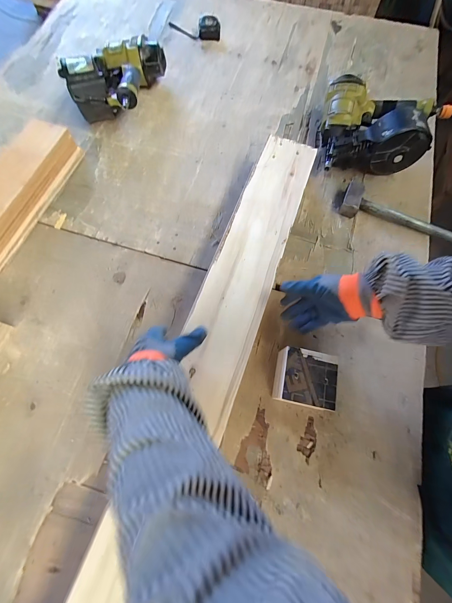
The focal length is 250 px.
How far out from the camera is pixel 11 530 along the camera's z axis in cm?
39.1

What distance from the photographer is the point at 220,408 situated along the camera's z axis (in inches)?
15.93

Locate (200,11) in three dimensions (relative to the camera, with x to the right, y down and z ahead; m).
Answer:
(-0.091, -1.034, 0.900)

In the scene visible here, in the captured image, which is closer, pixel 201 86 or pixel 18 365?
pixel 18 365

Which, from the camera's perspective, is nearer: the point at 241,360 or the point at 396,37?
the point at 241,360

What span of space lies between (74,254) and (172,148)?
38.6 cm

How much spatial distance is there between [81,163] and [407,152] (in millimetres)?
810

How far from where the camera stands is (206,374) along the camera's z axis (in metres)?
0.41

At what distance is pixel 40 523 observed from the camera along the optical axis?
39.6 centimetres

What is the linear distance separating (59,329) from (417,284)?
618mm

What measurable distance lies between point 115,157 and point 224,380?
638 millimetres

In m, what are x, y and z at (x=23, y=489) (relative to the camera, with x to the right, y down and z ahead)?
(-0.329, 0.305, 0.410)

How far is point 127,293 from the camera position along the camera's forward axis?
54.0 cm

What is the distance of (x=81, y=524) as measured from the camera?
0.40m

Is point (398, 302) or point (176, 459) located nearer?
point (176, 459)

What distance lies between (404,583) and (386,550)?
0.05m

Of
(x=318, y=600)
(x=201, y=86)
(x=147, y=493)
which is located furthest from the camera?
(x=201, y=86)

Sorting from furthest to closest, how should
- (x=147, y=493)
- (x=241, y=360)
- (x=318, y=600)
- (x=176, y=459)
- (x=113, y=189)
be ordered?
(x=113, y=189) > (x=241, y=360) > (x=176, y=459) > (x=147, y=493) > (x=318, y=600)

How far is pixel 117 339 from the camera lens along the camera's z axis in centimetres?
49.6

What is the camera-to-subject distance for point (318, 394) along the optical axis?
1.365ft

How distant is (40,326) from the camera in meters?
0.51

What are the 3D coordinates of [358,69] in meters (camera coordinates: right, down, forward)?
(0.429, -0.755, 0.821)

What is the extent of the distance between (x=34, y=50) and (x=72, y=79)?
1.429 ft
